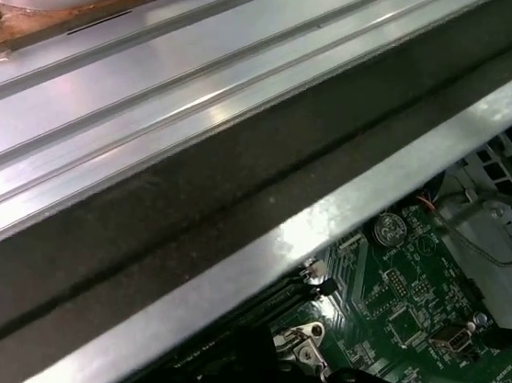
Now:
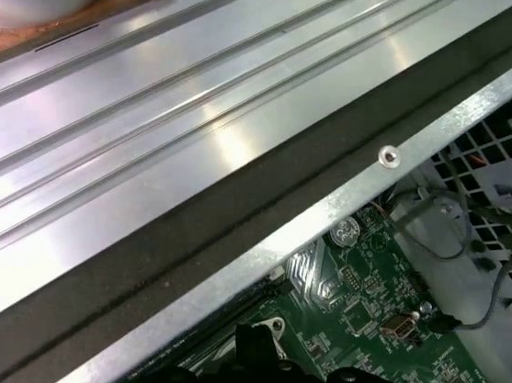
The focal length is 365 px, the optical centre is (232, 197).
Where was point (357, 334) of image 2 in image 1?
[404, 346]
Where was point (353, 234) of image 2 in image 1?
[399, 234]
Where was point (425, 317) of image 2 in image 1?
[479, 330]
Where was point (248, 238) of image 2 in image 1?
[373, 154]
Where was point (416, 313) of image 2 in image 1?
[472, 324]
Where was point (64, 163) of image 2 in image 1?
[92, 148]
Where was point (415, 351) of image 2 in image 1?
[470, 368]
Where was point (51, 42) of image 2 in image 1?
[84, 26]
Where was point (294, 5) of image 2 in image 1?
[333, 0]
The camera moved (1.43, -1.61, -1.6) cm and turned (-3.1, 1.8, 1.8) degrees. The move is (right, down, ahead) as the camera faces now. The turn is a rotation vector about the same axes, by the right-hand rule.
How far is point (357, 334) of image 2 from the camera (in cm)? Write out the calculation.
Match in image 1: (404, 346)
Lens distortion: small
Corrected for the turn = (404, 346) rotated by (3.1, -1.8, -1.8) degrees = (391, 316)
Shift in x = 391 - 357 = 34 px
Pixels from centre = 391 - 232 = 159 px
Depth = (focal length * move right - pixels from centre * move ahead) / shift = (365 * 1.43 - 159 * (-1.6)) / 34 = (521.95 - (-254.4)) / 34 = 776.35 / 34 = 22.8 cm
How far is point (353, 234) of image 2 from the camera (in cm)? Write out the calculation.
Match in image 1: (399, 234)
Lens distortion: small
Corrected for the turn = (399, 234) rotated by (3.1, -1.8, -1.8) degrees = (386, 209)
Shift in x = 386 - 353 = 33 px
Pixels from centre = 386 - 232 = 154 px
Depth = (focal length * move right - pixels from centre * move ahead) / shift = (365 * 1.43 - 154 * (-1.6)) / 33 = (521.95 - (-246.4)) / 33 = 768.35 / 33 = 23.3 cm
